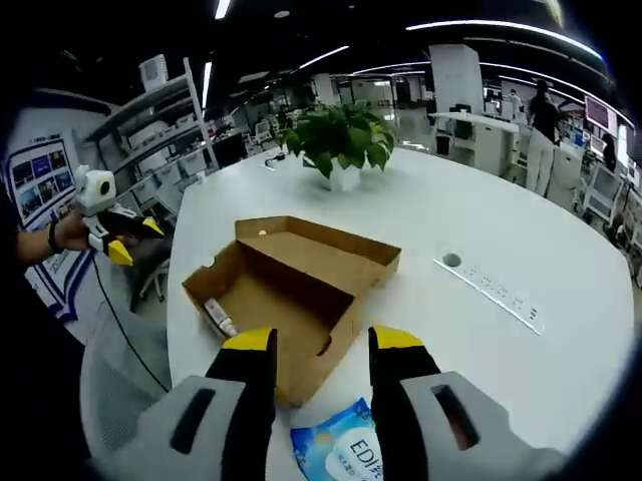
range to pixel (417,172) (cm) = 73.4
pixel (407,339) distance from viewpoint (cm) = 9.0
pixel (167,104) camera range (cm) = 203.4
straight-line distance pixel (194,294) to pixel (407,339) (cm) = 40.3
